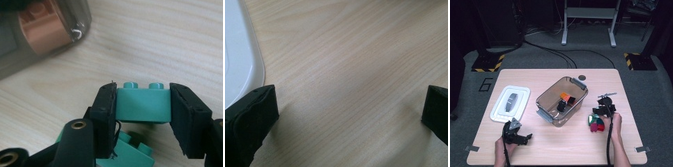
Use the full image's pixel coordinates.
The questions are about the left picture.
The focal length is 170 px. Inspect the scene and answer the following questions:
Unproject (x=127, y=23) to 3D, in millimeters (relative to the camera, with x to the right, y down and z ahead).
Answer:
(16, -59, 167)

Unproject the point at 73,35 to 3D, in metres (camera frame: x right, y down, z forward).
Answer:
(-0.033, -0.042, 0.156)

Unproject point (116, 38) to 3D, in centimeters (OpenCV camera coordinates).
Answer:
(0.5, -4.3, 16.4)

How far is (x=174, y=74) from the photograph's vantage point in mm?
144

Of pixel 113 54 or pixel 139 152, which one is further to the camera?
pixel 113 54

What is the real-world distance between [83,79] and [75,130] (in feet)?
0.301

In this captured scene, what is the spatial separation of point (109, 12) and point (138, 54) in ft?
0.180

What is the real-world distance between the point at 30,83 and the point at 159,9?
0.141 meters

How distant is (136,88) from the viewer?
9.6 cm

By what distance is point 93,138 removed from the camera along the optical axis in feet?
0.215

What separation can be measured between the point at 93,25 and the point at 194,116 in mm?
137

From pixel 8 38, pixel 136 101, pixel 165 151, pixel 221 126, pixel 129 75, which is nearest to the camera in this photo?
pixel 221 126

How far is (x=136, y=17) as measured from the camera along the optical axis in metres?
0.168

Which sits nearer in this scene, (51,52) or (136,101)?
(136,101)

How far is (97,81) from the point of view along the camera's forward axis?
15.3 centimetres

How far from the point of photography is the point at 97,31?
170 millimetres

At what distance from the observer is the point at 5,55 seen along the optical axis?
17.4 centimetres

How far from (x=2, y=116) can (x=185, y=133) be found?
152mm

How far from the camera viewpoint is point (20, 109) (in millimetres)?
157

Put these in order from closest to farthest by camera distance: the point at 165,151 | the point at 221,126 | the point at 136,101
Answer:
the point at 221,126, the point at 136,101, the point at 165,151

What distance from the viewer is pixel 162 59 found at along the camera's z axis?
150mm

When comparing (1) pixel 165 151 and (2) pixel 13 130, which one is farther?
(2) pixel 13 130

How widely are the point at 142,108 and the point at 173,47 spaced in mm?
85
